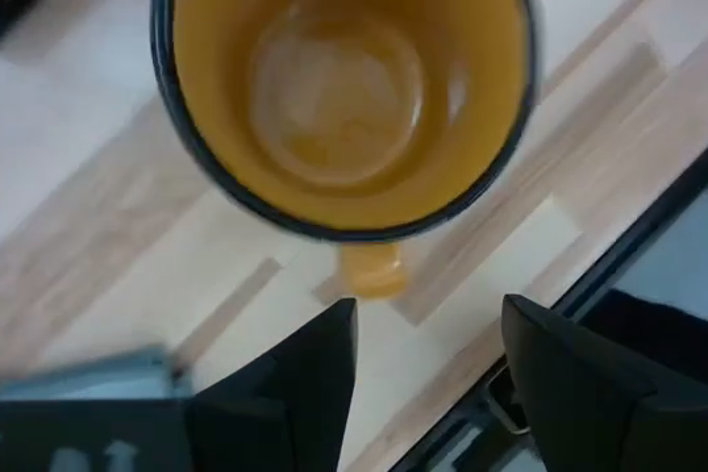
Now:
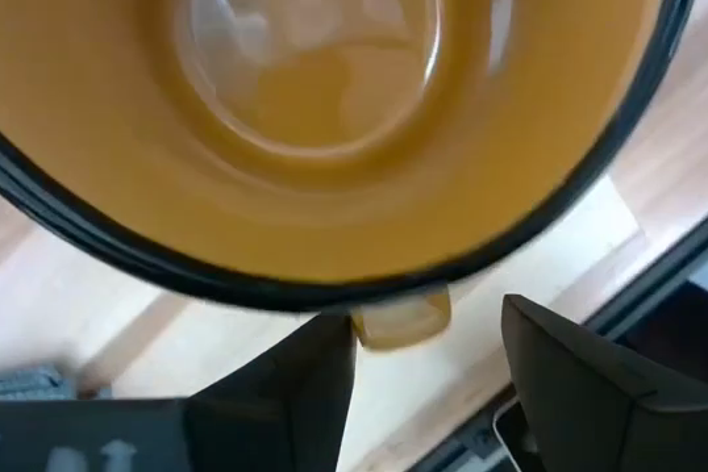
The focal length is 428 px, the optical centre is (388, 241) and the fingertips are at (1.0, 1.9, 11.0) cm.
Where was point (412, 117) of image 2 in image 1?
[405, 152]
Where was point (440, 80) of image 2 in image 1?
[421, 127]
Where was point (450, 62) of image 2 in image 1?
[428, 115]
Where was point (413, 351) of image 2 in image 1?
[418, 335]
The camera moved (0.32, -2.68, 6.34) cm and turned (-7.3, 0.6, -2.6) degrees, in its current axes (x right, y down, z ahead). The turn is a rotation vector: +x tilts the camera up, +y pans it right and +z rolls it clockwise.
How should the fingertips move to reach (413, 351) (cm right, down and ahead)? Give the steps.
In image 1: (418, 335)
Lens distortion: small
Corrected for the turn = (418, 335) rotated by (7.3, -0.6, 2.6) degrees = (410, 280)
Shift in y = 280 - 351 = -71 px
Pixels from centre = 280 - 241 = 39 px
Depth = (focal length * move down - pixels from centre * move ahead) / shift = (428 * (-2.68) - 39 * 6.34) / (-71) = (-1147.04 - 247.26) / (-71) = -1394.3 / (-71) = 19.6 cm
Right of the camera = (x - centre x) * depth / focal length = (413 - 388) * 19.6 / 428 = 1.1 cm
Down from the camera = (y - centre y) * depth / focal length = (351 - 241) * 19.6 / 428 = 5.0 cm
Offset = (right, down, depth) - fingertips = (1.1, 5.0, 19.6) - (1.0, 1.9, 11.0) = (0.1, 3.1, 8.6) cm
Between the fingers? no
